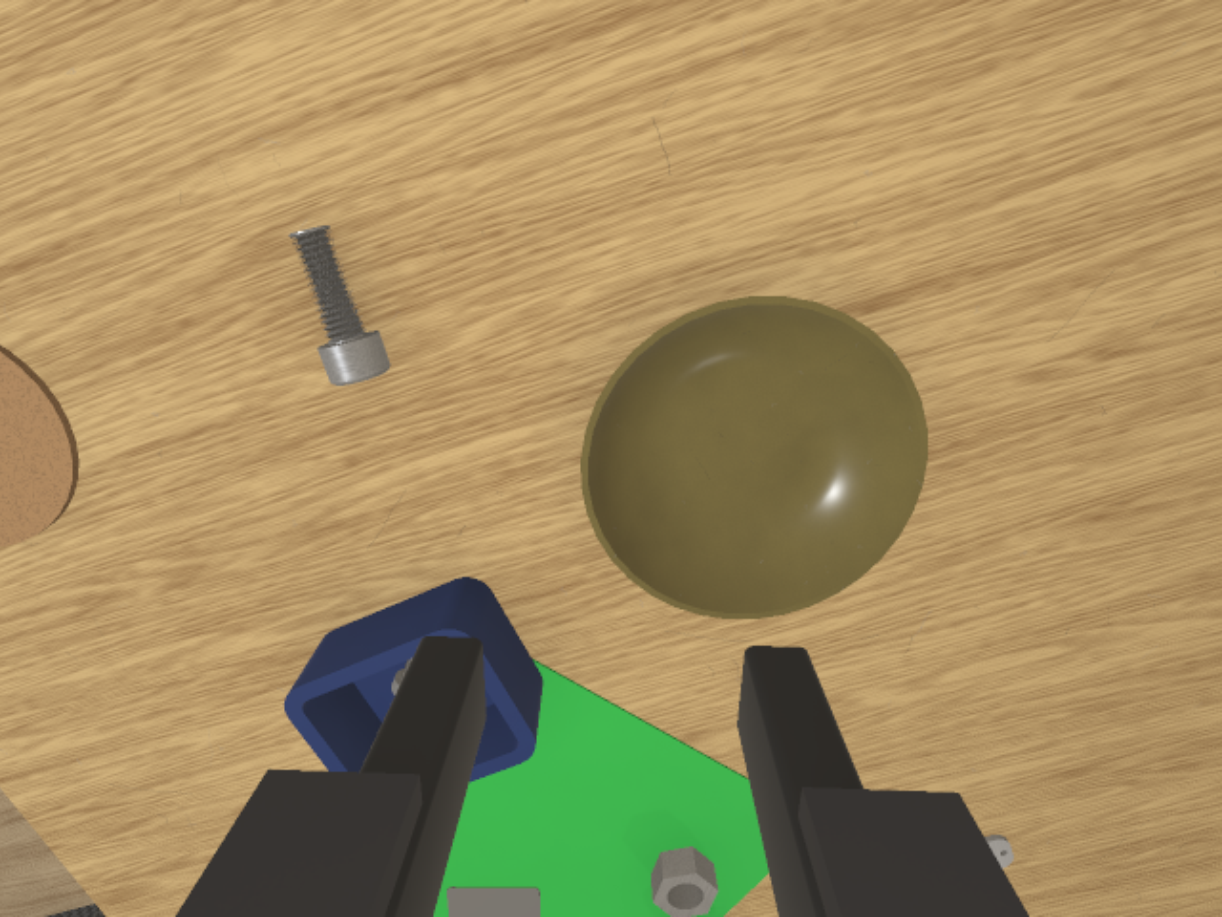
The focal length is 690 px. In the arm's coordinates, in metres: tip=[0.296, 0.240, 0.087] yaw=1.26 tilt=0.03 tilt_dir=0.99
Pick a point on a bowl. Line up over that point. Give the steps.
Bowl: pixel (755, 457)
Spot straight below the gripper: (606, 457)
Offset right in the image ~ 0.067 m
Offset up in the image ~ -0.005 m
Image right, in the arm's axes = (cos(yaw), sin(yaw)) = (cos(1.26), sin(1.26)) = (0.306, 0.952)
Image up, in the arm's axes = (-sin(yaw), cos(yaw)) = (-0.952, 0.306)
Move = offset right * image right + offset up * image up = 0.067 * (0.306, 0.952) + (-0.005) * (-0.952, 0.306) = (0.025, 0.062) m
Goal = tip + move = (0.296, 0.240) + (0.025, 0.062) = (0.321, 0.302) m
Distance to move = sqrt(0.025**2 + 0.062**2) = 0.067 m
Already lined up (within 0.02 m)? 0.067 >= 0.02, so no
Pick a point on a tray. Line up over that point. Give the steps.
Tray: pixel (394, 640)
Spot straight below the gripper: (606, 457)
Offset right in the image ~ -0.090 m
Offset up in the image ~ -0.079 m
Image right, in the arm's axes = (cos(yaw), sin(yaw)) = (cos(1.26), sin(1.26)) = (0.306, 0.952)
Image up, in the arm's axes = (-sin(yaw), cos(yaw)) = (-0.952, 0.306)
Move = offset right * image right + offset up * image up = -0.090 * (0.306, 0.952) + (-0.079) * (-0.952, 0.306) = (0.048, -0.110) m
Goal = tip + move = (0.296, 0.240) + (0.048, -0.110) = (0.344, 0.130) m
Distance to move = sqrt(0.048**2 + (-0.110)**2) = 0.120 m
Already lined up (within 0.02 m)? 0.120 >= 0.02, so no
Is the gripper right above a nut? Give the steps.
Nut: pixel (680, 872)
Spot straight below the gripper: (606, 457)
Offset right in the image ~ 0.046 m
Offset up in the image ~ -0.242 m
Image right, in the arm's axes = (cos(yaw), sin(yaw)) = (cos(1.26), sin(1.26)) = (0.306, 0.952)
Image up, in the arm's axes = (-sin(yaw), cos(yaw)) = (-0.952, 0.306)
Move = offset right * image right + offset up * image up = 0.046 * (0.306, 0.952) + (-0.242) * (-0.952, 0.306) = (0.244, -0.030) m
Goal = tip + move = (0.296, 0.240) + (0.244, -0.030) = (0.540, 0.210) m
Distance to move = sqrt(0.244**2 + (-0.030)**2) = 0.246 m
Lined up (within 0.02 m)? 0.246 >= 0.02, so no
